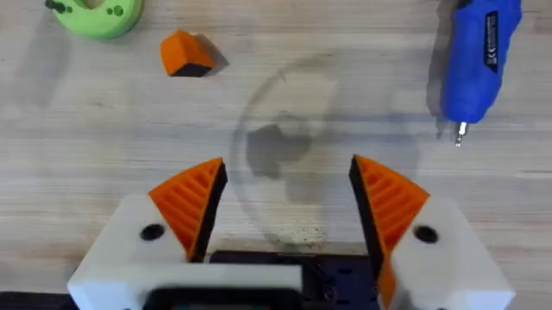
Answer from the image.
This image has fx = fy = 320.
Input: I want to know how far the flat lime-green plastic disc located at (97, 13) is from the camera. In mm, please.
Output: 304
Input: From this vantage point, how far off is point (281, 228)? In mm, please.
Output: 363
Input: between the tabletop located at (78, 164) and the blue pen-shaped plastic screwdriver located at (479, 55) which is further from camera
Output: tabletop
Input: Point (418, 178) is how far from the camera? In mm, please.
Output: 344
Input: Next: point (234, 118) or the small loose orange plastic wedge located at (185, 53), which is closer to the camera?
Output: small loose orange plastic wedge located at (185, 53)
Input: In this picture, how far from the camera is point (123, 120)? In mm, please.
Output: 345
